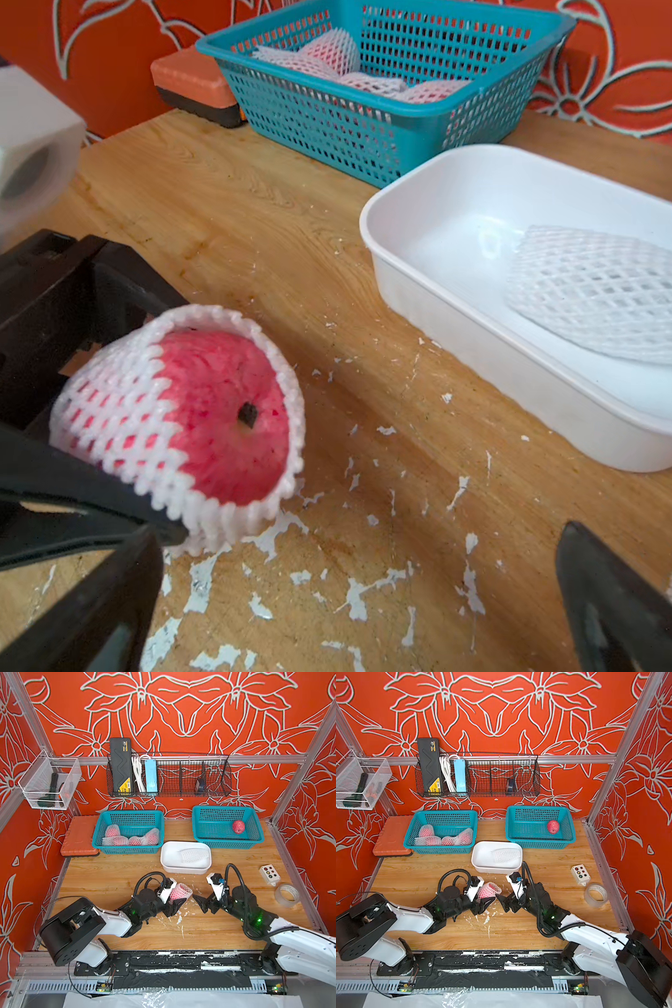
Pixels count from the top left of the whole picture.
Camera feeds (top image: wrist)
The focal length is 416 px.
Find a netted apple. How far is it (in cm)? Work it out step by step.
Position in the image: (224, 416)
Edge pixels: (106, 345), (291, 495)
Apparent span = √((291 − 106)² + (495 − 345)²) = 238 px
Real span ≈ 7.9 cm
Depth = focal length × real span ÷ apparent span = 416 × 7.9 ÷ 238 = 13.8 cm
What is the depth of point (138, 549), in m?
0.09
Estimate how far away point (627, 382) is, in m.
0.27
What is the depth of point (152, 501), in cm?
12.0
